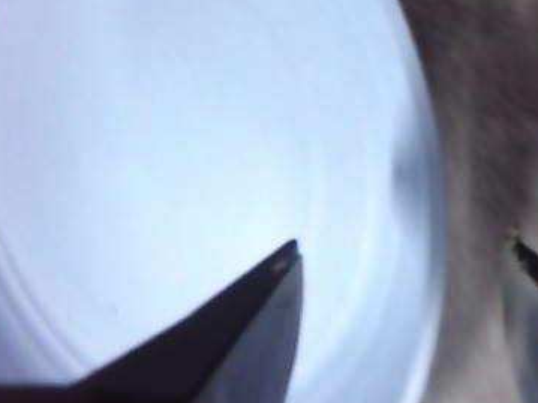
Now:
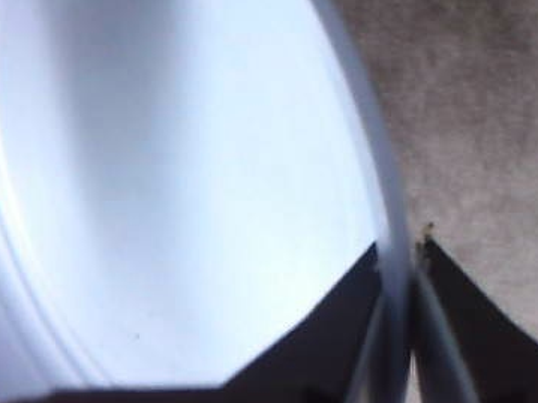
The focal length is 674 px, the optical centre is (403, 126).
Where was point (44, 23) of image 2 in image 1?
out of view
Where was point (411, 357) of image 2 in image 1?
on the gripper
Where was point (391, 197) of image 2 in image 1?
moved
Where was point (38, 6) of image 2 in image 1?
out of view
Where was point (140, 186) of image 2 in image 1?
out of view
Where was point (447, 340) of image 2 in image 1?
on the gripper
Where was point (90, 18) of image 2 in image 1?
out of view
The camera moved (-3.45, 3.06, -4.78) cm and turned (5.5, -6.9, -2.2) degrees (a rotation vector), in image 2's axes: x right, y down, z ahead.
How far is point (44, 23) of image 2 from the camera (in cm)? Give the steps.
Match in image 1: out of view, so can't triangulate
Depth by eye ~ 19.4 cm
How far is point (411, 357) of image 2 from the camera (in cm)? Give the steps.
Match in image 1: it moves with the camera, so can't triangulate
Depth by eye ~ 11.5 cm
